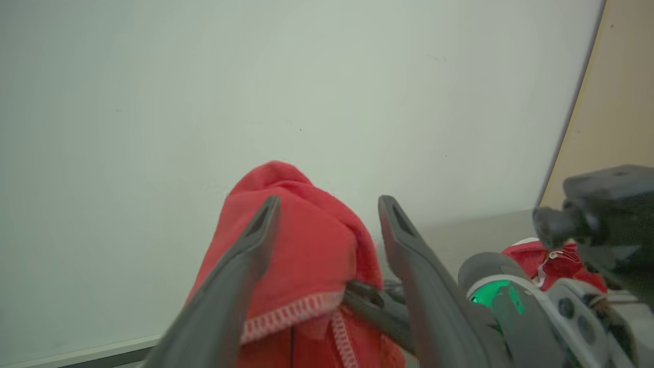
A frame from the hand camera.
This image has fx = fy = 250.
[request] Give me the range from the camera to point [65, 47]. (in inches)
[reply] 15.0 in.
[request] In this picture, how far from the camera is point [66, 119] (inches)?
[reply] 16.3 in.
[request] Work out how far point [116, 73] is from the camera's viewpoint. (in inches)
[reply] 16.8 in.
